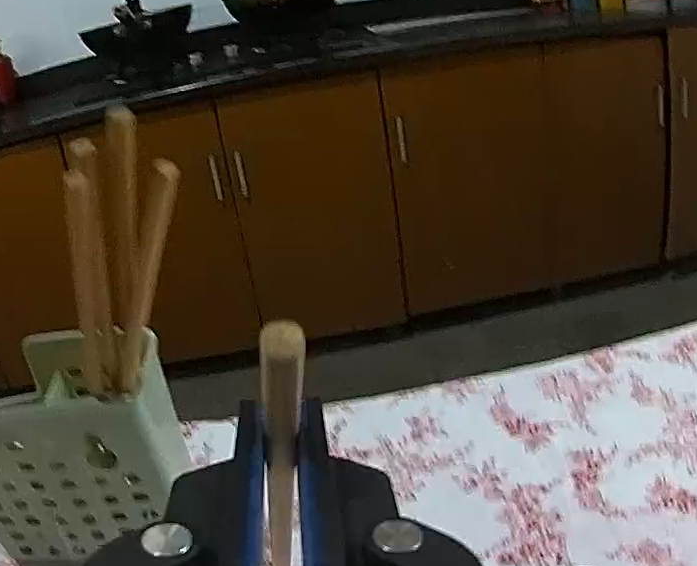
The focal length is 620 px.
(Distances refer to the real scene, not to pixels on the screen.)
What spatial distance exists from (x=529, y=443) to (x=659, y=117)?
4.551ft

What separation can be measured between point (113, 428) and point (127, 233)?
112 mm

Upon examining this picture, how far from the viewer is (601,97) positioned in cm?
141.0

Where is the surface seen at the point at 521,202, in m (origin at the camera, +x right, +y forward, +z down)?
(0.440, 1.506, -0.200)

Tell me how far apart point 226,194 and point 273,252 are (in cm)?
18.4

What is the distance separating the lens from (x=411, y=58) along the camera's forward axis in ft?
4.316

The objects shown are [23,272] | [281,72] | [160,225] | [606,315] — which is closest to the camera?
[160,225]

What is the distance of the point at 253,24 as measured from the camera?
4.838ft

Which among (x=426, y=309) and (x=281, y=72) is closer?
(x=281, y=72)

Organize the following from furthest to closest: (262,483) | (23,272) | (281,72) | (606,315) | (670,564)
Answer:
(606,315)
(23,272)
(281,72)
(670,564)
(262,483)

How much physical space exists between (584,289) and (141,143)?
127.4 centimetres

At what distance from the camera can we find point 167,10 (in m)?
1.354

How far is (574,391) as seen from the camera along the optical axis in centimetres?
43.1

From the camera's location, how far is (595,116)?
1.429 m

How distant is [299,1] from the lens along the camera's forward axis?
1408 mm

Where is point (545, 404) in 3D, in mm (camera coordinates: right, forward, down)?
(144, 425, 87)

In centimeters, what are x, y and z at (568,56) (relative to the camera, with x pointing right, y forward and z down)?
(54.5, 135.7, -54.1)

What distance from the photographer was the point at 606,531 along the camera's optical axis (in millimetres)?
312

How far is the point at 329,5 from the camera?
4.815 ft

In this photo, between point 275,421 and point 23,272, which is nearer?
point 275,421

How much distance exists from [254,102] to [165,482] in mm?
1146

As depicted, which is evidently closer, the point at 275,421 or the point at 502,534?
the point at 275,421

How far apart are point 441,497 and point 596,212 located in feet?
4.500
